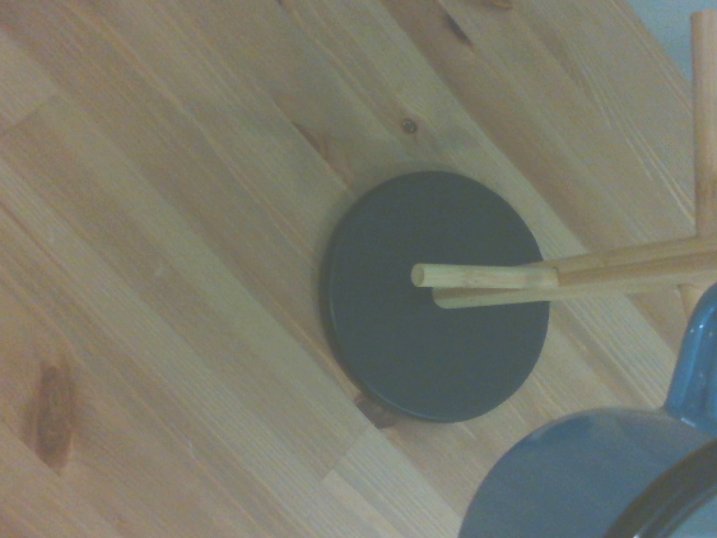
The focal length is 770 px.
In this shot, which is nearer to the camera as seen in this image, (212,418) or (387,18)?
(212,418)

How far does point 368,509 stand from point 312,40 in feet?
0.938

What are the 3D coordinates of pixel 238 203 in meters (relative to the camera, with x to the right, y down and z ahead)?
(-0.070, -0.038, 0.447)

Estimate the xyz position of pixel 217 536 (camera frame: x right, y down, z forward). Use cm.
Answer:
(-7.6, 14.5, 41.8)

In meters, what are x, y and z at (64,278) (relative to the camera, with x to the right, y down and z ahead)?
(-0.155, 0.005, 0.405)

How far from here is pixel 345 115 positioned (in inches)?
18.91

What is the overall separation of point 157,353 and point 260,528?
112 mm

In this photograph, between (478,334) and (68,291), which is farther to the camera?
(478,334)

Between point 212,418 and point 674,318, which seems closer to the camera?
point 212,418

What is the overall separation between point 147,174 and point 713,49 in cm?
28.7

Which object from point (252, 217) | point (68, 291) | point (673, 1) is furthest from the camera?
point (673, 1)

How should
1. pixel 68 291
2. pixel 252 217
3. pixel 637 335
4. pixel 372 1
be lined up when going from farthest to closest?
pixel 637 335 → pixel 372 1 → pixel 252 217 → pixel 68 291

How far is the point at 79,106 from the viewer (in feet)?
1.374

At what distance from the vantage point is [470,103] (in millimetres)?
517

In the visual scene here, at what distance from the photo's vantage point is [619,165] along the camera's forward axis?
559 mm

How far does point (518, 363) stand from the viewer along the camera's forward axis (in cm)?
49.1

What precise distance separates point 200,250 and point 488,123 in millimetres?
215

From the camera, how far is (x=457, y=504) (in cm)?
47.6

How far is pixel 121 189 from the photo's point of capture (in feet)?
1.384

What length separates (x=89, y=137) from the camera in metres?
0.419

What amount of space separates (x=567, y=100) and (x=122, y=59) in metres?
0.302

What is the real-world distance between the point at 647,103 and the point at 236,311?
1.137 ft

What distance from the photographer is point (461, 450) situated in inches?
18.97
